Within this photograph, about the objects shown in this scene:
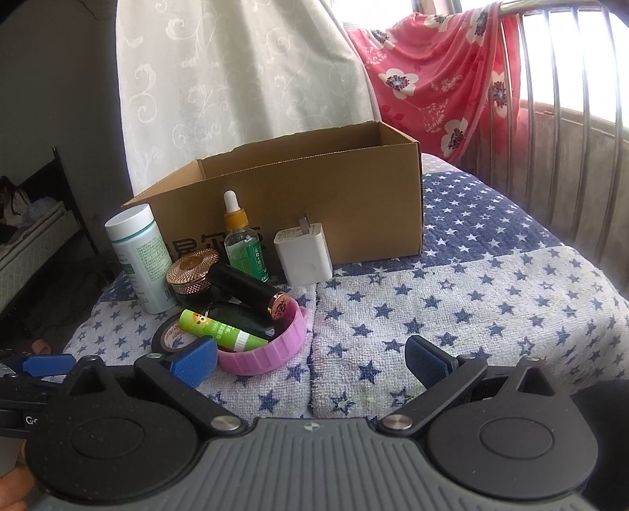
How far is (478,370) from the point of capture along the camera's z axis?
7.7cm

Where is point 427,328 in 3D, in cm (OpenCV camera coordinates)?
(7.9, 4.2, 18.9)

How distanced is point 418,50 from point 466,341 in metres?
1.576

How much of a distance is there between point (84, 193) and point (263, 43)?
1.582 meters

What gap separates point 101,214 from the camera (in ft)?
5.333

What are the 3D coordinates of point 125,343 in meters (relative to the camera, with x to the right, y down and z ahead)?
(-0.175, 0.072, 0.230)

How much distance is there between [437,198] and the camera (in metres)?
0.373

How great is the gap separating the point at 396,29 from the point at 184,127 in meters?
1.344

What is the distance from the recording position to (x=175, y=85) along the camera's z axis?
0.512m

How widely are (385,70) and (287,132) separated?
0.729 metres

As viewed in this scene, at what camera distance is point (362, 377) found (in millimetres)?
166

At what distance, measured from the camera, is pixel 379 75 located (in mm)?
1240

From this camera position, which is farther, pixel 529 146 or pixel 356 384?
pixel 529 146

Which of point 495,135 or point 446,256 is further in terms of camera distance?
point 495,135

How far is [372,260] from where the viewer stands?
0.269 m

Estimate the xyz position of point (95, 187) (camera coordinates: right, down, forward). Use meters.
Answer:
(-1.455, -0.532, 1.527)

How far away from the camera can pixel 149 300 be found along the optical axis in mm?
237

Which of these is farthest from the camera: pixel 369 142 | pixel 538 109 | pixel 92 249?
pixel 92 249

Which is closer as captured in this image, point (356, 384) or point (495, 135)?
point (356, 384)

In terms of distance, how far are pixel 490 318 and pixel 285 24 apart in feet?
3.963

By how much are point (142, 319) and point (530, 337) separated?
33.5 cm

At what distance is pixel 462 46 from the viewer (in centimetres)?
86.2

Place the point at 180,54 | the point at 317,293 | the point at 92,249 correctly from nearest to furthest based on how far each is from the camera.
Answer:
the point at 317,293, the point at 180,54, the point at 92,249
